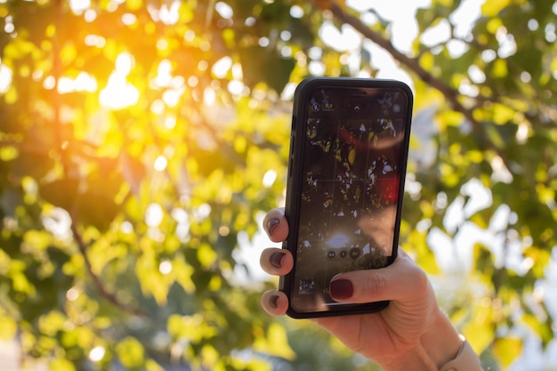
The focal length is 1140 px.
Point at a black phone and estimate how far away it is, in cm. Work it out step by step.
Pixel: (343, 186)
Endpoints: (322, 316), (361, 79)
Span in the image = √((361 − 322)² + (316 − 79)²) = 240 px
True span ≈ 15.2 cm
Distance from the camera = focal length × true span ÷ span in the image = 1140 × 15.2 ÷ 240 = 72.2 cm
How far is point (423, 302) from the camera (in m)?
0.741
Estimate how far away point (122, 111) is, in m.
0.996
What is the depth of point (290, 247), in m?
0.714
